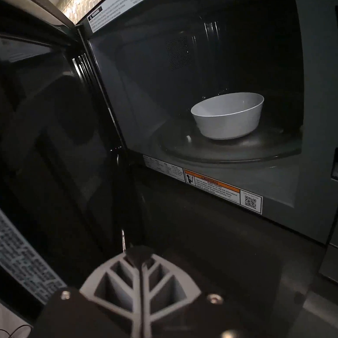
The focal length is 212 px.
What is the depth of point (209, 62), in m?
0.512
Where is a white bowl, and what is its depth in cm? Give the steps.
Position in the image: (228, 116)
Endpoints: (195, 121), (261, 111)
Apparent size = √((261 − 195)² + (121 − 111)²) = 67 px
Real size ≈ 10.0 cm
Distance = focal length × real size / apparent size = 212 × 10.0 / 67 = 31.6 cm
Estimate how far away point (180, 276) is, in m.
0.087
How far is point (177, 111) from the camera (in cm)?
51.7
